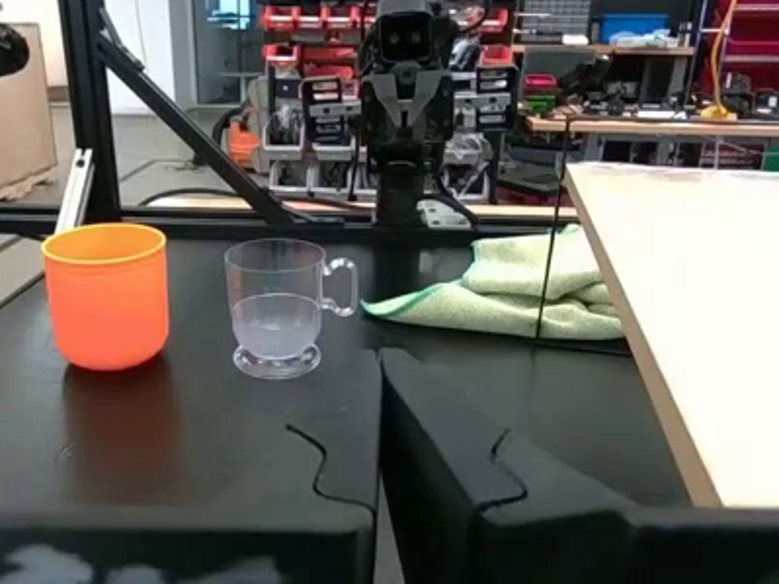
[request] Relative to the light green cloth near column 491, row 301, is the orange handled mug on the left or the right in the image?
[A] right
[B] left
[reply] [B] left
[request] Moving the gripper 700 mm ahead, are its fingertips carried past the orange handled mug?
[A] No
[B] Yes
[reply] [B] Yes
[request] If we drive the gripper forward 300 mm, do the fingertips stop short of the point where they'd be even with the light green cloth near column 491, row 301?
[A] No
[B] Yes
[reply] [B] Yes
